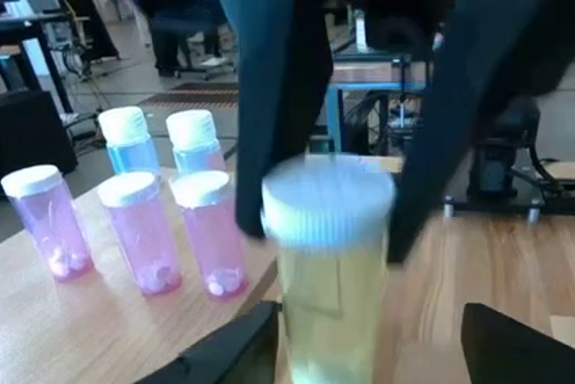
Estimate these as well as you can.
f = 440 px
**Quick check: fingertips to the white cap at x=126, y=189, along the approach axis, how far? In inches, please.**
~4.2 inches

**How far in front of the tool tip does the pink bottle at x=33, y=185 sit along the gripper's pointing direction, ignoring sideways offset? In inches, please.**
~4.9 inches

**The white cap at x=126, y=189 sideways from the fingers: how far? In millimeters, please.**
left by 111 millimeters

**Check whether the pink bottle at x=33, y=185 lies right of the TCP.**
nope

